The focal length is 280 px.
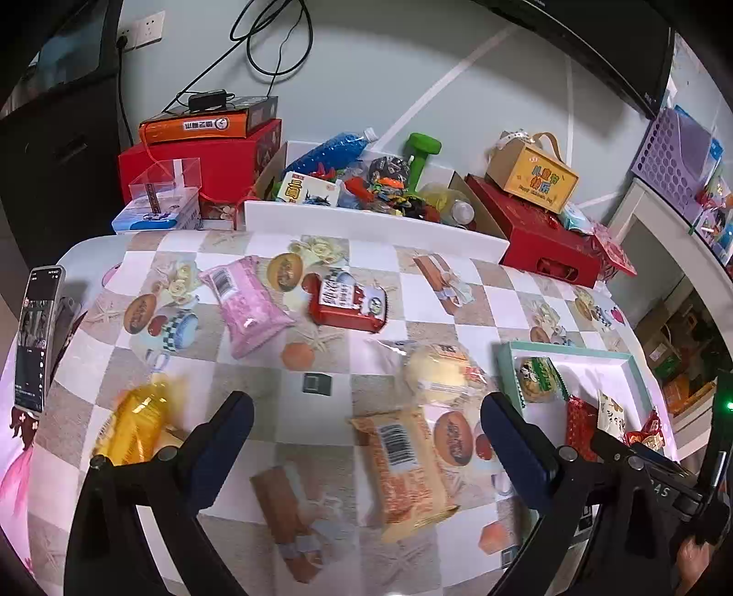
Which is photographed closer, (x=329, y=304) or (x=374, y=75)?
(x=329, y=304)

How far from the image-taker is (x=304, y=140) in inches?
20.96

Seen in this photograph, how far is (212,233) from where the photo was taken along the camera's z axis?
0.31 m

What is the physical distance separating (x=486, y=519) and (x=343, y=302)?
0.782ft

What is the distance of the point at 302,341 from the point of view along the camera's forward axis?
0.26 m

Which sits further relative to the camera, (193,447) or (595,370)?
(595,370)

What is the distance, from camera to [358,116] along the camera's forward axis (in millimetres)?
499

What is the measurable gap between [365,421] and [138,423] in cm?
16.7

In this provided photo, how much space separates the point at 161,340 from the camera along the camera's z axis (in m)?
0.22

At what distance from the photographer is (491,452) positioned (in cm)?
21.8

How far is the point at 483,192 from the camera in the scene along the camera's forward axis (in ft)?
1.75

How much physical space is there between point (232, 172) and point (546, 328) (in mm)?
545

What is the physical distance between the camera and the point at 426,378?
0.21 m

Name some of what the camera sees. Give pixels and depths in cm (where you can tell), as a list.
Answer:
- red pack (347, 302): 26.5 cm
- orange barcode snack pack (402, 462): 17.3 cm
- yellow handled box (531, 174): 49.8 cm
- pink pack (244, 304): 22.6 cm
- phone (36, 339)
- yellow pack (134, 419): 13.2 cm

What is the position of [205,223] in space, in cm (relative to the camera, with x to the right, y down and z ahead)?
(-30.3, -17.5, 45.3)

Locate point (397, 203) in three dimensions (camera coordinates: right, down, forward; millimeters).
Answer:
(61, -211, 500)

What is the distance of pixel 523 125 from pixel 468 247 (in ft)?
1.41

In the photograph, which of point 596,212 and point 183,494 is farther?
point 596,212
